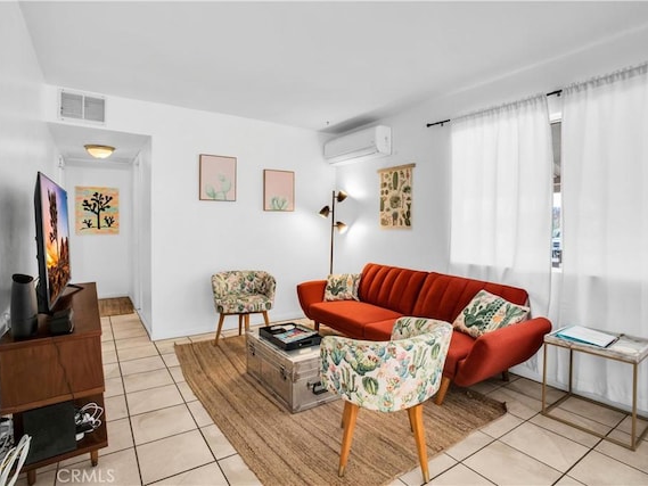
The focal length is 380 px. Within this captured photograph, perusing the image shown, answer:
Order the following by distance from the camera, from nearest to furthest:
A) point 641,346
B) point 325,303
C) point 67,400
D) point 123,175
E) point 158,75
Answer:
point 67,400 < point 641,346 < point 158,75 < point 325,303 < point 123,175

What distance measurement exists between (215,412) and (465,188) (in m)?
2.85

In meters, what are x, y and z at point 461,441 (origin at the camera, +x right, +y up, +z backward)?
(0.83, -1.19, -2.27)

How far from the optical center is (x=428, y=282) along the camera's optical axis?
3.60 m

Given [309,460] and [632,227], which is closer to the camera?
[309,460]

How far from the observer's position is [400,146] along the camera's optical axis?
14.1 feet

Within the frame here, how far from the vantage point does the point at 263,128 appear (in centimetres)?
473

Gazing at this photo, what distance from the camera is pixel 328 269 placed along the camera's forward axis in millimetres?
5403

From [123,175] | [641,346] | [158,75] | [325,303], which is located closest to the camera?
[641,346]

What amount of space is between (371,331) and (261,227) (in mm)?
2217

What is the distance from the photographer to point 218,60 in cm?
297

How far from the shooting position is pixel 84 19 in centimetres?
239

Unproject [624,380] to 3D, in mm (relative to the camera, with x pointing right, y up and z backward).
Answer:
(2056, -943, -2600)

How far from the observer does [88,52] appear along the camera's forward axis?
2.85m

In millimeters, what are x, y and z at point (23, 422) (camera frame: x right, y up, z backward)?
(-1440, -862, -1789)

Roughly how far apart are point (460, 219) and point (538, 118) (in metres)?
1.05

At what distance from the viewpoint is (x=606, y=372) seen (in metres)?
2.68

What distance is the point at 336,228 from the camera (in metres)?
5.28

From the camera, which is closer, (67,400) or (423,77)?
(67,400)

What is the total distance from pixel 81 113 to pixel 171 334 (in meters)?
2.44

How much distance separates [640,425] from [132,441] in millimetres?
3204

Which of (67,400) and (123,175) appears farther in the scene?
(123,175)

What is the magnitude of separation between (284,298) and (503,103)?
3348 millimetres
